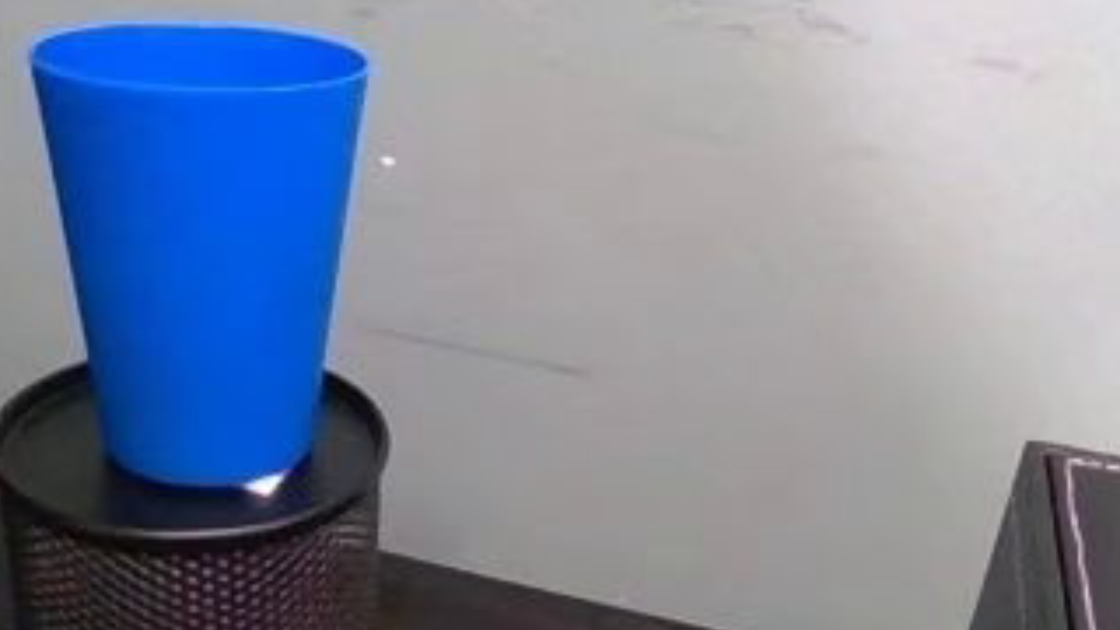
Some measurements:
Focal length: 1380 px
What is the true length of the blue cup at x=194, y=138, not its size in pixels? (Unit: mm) ~94 mm
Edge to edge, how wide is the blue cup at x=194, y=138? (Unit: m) ~0.050 m
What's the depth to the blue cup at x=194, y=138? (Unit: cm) ~23.5 cm
